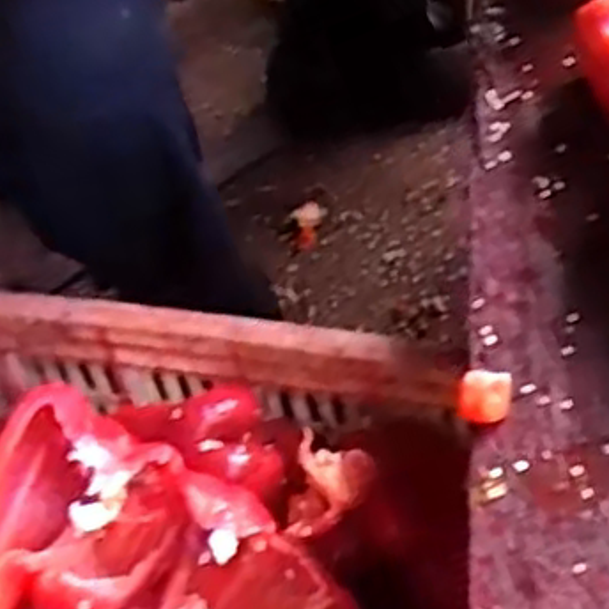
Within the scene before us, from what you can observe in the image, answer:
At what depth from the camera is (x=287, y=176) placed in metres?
1.179

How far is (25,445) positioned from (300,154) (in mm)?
665

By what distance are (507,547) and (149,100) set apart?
0.334 metres

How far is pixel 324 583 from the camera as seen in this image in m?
0.564

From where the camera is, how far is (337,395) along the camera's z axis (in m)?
0.643

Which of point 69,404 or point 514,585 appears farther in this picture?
point 69,404

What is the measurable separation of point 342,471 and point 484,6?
0.326 m

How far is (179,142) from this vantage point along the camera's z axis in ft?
2.249

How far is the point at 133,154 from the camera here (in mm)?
714

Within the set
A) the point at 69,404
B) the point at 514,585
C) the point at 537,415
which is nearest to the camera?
the point at 514,585

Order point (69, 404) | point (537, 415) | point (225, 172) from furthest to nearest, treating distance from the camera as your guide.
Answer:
point (225, 172)
point (69, 404)
point (537, 415)

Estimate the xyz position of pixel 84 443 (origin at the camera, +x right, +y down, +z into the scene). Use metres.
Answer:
(-0.107, 0.068, 0.577)

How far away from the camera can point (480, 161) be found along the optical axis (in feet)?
1.970

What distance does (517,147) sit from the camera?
0.602 metres

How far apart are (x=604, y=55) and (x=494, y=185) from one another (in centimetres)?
9.3

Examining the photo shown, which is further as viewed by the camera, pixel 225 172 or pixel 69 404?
pixel 225 172

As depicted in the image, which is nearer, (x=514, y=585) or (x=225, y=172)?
(x=514, y=585)

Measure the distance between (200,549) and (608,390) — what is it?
0.687ft

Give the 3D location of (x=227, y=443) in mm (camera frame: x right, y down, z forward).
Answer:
(-40, 73, 612)

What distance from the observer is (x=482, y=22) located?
2.266 ft

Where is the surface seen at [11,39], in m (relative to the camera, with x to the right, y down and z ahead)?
(-0.163, -0.150, 0.638)

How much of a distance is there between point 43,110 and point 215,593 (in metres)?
0.295

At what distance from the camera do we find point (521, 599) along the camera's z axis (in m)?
0.432
